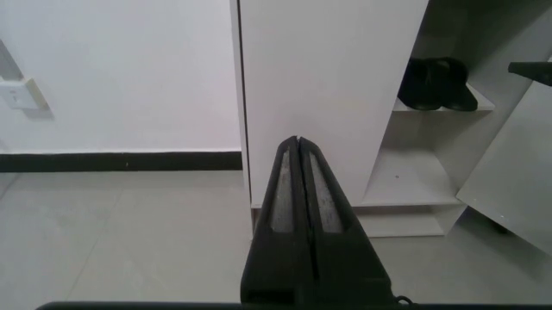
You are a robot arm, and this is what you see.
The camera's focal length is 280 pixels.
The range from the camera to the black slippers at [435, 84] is 62.6 cm.
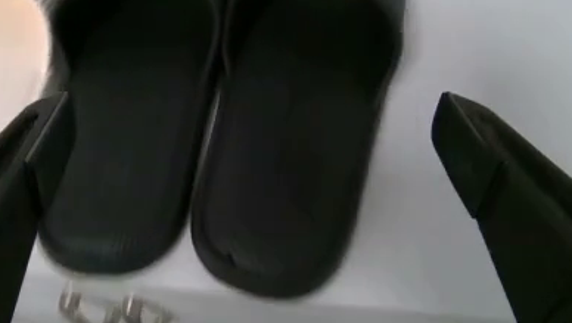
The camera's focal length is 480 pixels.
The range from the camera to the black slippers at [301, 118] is 26.7 cm.
